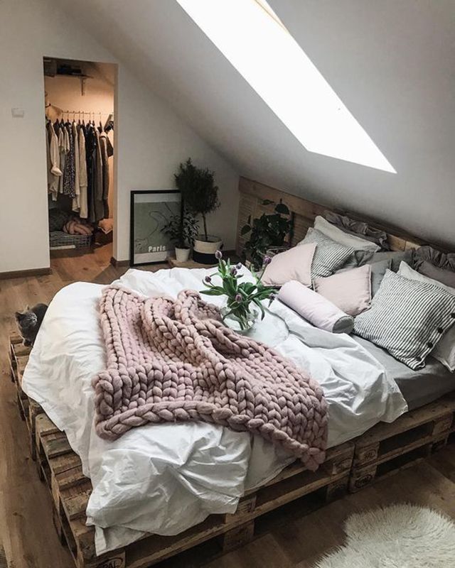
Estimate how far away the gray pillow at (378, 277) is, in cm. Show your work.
Endpoints: (392, 260), (371, 294)
Physical span ≈ 23.4 cm
Span in pixels = √((392 - 371)² + (294 - 260)²) = 40 px
Focal length ≈ 490 px
Depth = focal length × physical span / span in pixels = 490 × 23.4 / 40 = 286.6 cm
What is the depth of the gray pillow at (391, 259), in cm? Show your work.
Endpoints: (365, 262), (411, 259)
Physical span ≈ 27.9 cm
Span in pixels = √((411 - 365)² + (262 - 259)²) = 46 px
Depth = focal length × physical span / span in pixels = 490 × 27.9 / 46 = 297.2 cm
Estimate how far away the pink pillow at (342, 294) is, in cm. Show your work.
Endpoints: (314, 287), (371, 287)
Physical span ≈ 33.0 cm
Span in pixels = 371 - 314 = 57 px
Depth = focal length × physical span / span in pixels = 490 × 33.0 / 57 = 283.7 cm
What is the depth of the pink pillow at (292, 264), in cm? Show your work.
Endpoints: (261, 277), (311, 277)
Physical span ≈ 32.7 cm
Span in pixels = 311 - 261 = 50 px
Depth = focal length × physical span / span in pixels = 490 × 32.7 / 50 = 320.5 cm
